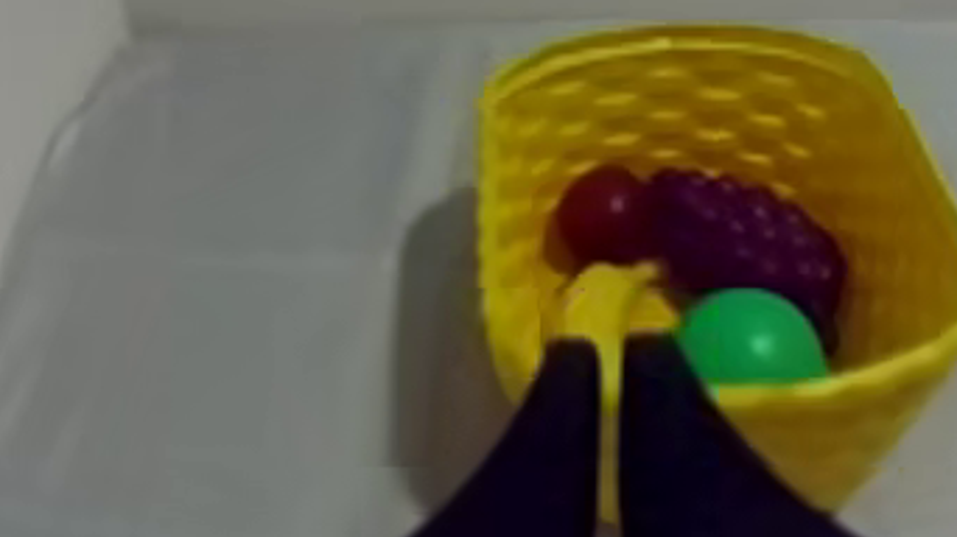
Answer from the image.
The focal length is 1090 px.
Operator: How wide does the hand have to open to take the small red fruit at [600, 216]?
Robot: ~0.045 m.
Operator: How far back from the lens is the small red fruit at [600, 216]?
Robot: ~0.518 m.
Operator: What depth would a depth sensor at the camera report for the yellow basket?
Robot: ~0.533 m.
